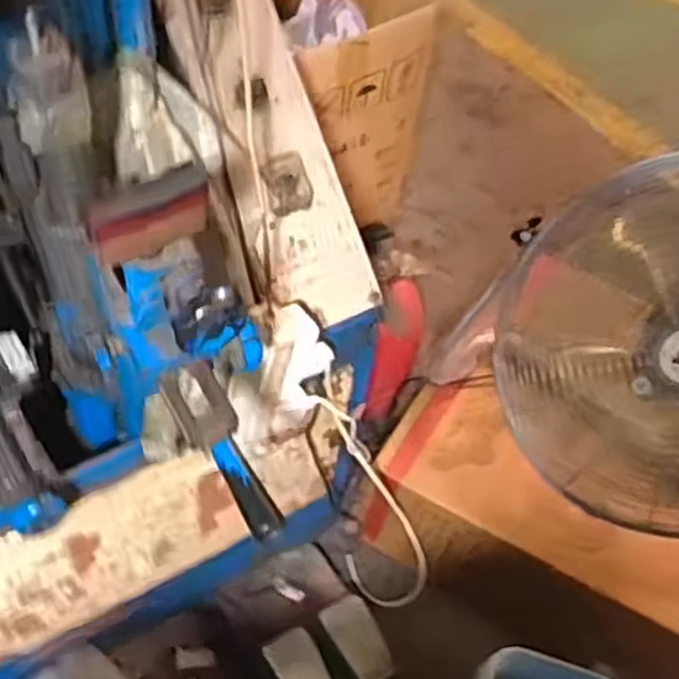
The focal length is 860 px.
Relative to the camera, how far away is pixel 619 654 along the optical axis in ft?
4.442

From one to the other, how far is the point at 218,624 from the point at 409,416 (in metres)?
0.467

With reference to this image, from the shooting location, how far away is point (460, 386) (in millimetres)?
1428

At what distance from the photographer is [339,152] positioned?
135.7 centimetres

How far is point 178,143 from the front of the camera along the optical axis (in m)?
0.871

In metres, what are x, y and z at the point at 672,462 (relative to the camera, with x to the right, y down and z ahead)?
(0.534, 0.203, 1.434)

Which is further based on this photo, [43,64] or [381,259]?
[381,259]

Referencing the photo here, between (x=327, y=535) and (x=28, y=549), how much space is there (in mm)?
661

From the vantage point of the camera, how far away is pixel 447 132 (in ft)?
7.392

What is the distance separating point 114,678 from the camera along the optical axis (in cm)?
115.2

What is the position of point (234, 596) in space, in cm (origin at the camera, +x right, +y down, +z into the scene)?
(-17.4, 42.6, 137.4)

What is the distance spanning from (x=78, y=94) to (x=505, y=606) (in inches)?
42.43

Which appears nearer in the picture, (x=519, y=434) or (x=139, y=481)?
(x=139, y=481)

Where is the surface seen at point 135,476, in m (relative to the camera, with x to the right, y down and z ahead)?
(-0.231, 0.155, 0.940)

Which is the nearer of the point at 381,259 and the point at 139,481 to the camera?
the point at 139,481

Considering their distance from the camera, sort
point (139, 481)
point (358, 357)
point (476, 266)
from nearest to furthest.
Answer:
1. point (139, 481)
2. point (358, 357)
3. point (476, 266)

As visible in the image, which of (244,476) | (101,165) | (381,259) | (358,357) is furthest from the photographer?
(381,259)

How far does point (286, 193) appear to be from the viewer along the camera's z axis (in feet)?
3.235

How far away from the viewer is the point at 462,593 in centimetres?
142.7

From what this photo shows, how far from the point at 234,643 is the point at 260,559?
14.5 cm

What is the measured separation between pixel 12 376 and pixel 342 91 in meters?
0.624

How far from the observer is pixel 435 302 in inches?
83.45

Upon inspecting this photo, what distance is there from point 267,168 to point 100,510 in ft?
1.402
